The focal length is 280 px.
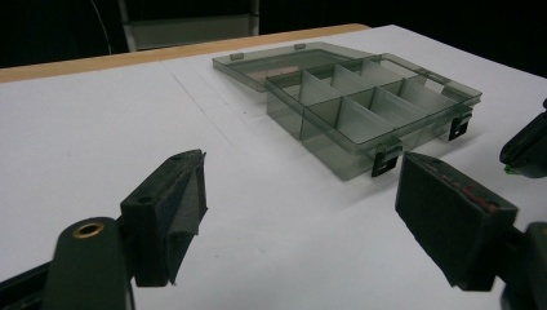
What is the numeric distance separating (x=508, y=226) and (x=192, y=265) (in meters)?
0.16

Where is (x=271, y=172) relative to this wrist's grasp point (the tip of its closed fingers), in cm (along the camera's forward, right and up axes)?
(12.8, -1.2, -0.7)

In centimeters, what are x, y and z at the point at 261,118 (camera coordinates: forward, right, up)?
(30.5, -1.4, 4.1)

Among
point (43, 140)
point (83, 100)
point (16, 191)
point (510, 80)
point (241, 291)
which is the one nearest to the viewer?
point (241, 291)

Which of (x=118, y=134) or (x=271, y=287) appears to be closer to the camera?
(x=271, y=287)

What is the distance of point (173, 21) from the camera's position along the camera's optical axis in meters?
1.55

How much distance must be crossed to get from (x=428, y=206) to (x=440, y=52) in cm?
54.8

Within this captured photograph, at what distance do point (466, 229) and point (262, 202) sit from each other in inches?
6.10

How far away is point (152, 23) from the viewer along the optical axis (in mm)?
1511

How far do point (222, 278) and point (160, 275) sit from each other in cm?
10.6

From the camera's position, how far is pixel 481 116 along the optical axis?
34.5cm

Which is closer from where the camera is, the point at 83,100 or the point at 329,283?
the point at 329,283

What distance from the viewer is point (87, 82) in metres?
0.34

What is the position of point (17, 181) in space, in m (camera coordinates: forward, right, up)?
(0.212, -0.196, -0.020)

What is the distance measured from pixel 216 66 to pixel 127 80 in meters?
0.12

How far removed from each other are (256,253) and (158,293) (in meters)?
0.06

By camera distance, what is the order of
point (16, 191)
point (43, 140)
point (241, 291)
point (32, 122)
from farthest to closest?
point (32, 122)
point (43, 140)
point (16, 191)
point (241, 291)

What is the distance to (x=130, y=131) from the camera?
0.887 ft

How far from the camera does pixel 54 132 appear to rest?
0.855 ft

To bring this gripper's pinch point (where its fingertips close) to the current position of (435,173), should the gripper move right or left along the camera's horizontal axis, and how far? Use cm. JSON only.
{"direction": "right", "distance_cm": 4.0}

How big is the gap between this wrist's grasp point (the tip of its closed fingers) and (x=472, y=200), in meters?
0.06

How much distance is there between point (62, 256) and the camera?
54mm

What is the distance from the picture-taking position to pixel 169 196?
0.07 metres

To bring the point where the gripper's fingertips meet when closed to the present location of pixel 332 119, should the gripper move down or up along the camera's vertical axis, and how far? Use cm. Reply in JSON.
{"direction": "up", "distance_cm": 4.3}

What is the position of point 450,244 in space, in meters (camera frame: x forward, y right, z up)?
(0.078, 0.050, -0.025)

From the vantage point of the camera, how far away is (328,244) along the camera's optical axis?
191mm

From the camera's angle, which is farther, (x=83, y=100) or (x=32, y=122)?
(x=83, y=100)
